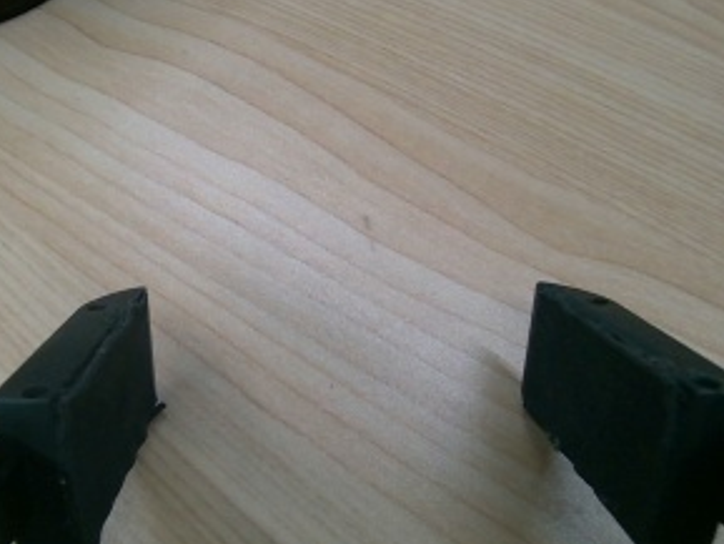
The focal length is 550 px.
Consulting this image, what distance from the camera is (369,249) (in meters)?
0.122

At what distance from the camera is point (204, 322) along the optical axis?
109 millimetres

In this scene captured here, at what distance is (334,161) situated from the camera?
0.135m

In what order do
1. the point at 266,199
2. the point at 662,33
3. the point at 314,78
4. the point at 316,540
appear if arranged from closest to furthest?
the point at 316,540, the point at 266,199, the point at 314,78, the point at 662,33

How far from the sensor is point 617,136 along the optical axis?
0.485 ft

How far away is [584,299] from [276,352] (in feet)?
0.184

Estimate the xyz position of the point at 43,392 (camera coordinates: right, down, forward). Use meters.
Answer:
(-0.036, 0.014, 0.058)

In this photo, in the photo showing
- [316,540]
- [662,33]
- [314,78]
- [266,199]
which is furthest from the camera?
[662,33]

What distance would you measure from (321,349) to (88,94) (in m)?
0.096

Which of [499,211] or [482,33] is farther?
[482,33]

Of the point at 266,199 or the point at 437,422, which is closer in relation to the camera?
the point at 437,422

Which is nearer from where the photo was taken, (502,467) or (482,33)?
(502,467)

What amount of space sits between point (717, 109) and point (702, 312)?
0.215 ft

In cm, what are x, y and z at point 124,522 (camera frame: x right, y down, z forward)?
(-4.1, 4.3, 8.9)

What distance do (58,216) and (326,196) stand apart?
6.2 cm

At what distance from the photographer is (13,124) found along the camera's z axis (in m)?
0.131

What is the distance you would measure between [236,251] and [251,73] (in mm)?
58

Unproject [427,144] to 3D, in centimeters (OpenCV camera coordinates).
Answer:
(1.6, -3.2, 14.0)

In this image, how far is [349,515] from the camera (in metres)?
0.094

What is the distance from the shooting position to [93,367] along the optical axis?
64mm

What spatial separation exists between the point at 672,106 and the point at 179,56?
0.135 meters

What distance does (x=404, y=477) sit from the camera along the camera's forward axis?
0.323 feet

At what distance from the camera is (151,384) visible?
0.315 feet
